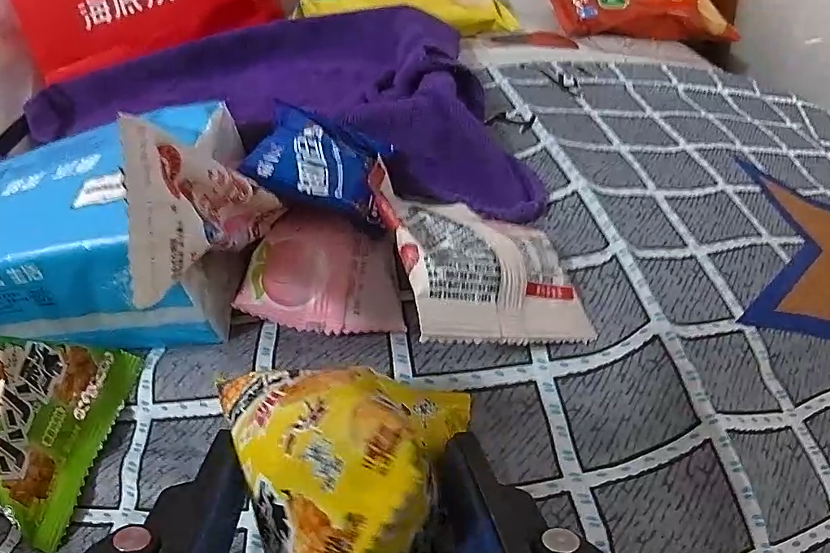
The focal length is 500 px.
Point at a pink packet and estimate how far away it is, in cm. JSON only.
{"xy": [311, 284], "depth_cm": 16.0}
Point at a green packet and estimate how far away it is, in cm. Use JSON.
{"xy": [19, 412], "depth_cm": 12.9}
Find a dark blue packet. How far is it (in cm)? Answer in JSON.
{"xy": [311, 163], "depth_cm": 15.7}
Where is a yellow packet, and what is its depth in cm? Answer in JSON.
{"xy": [336, 480], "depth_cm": 7.8}
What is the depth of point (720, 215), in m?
0.170
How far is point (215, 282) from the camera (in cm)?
16.1
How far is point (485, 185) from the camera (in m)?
0.193
